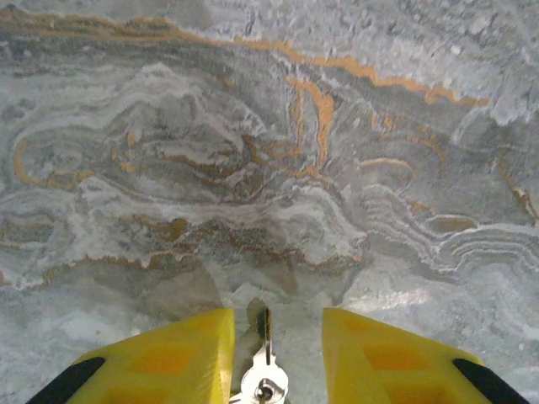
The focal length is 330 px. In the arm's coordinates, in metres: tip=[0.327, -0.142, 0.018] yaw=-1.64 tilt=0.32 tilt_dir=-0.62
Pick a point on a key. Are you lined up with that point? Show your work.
Key: at (264, 358)
Going straight down, the gripper lands at: (275, 319)
Offset right in the image ≈ -0.004 m
Offset up in the image ≈ -0.013 m
Image right, in the arm's axes = (cos(yaw), sin(yaw)) = (cos(-1.64), sin(-1.64)) = (-0.069, -0.998)
Image up, in the arm's axes = (-sin(yaw), cos(yaw)) = (0.998, -0.069)
Move = offset right * image right + offset up * image up = -0.004 * (-0.069, -0.998) + (-0.013) * (0.998, -0.069) = (-0.013, 0.005) m
Goal = tip + move = (0.327, -0.142) + (-0.013, 0.005) = (0.314, -0.137) m
Length of the move = sqrt((-0.013)^2 + 0.005^2) = 0.014 m
Lined up (within 0.02 m)? 0.014 < 0.02, so yes
